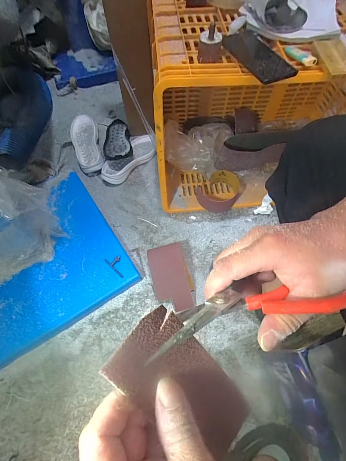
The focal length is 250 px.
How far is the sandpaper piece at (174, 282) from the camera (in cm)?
71.7
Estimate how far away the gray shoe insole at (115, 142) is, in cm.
94.9
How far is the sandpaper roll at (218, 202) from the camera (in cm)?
83.7
